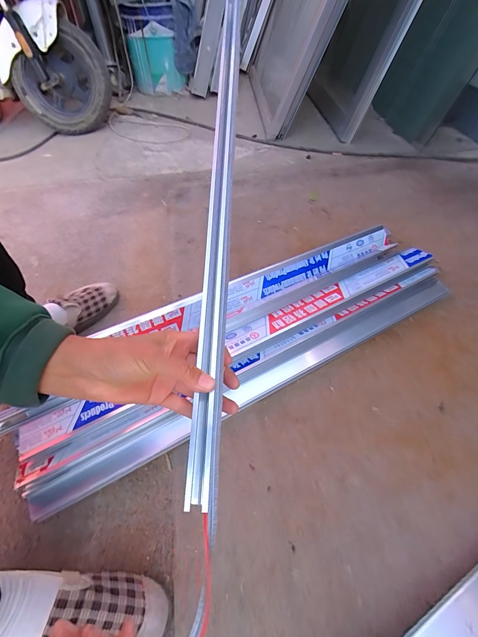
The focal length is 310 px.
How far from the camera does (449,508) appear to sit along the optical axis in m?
0.429

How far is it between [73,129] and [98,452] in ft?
4.499

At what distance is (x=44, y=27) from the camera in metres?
1.091

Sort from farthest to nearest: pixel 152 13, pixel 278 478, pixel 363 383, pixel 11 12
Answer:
pixel 152 13 → pixel 11 12 → pixel 363 383 → pixel 278 478

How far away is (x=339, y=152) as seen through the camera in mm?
1092

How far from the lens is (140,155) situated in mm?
1177

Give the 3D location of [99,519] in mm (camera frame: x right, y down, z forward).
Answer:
(-201, 290, 445)

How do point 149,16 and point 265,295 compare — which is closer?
point 265,295

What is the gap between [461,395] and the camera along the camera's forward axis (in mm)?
529

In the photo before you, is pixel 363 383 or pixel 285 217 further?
pixel 285 217

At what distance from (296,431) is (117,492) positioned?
29.1 cm

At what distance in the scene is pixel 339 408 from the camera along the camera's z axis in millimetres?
524

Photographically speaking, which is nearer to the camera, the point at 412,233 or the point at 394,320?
the point at 394,320

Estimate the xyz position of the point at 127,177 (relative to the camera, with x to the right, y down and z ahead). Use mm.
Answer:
(-382, -485, 1059)

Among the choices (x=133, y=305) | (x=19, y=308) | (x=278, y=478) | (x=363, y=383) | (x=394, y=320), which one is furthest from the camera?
(x=133, y=305)

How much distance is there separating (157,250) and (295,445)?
58.3 centimetres

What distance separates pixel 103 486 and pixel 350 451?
0.375m

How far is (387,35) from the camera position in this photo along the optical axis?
88.4 cm

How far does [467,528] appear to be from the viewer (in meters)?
0.411

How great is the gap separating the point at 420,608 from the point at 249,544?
21.0 cm

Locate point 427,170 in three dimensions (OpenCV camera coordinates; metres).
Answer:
(0.589, -0.462, 0.965)

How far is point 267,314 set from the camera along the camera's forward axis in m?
0.595

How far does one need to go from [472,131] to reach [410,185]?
487mm
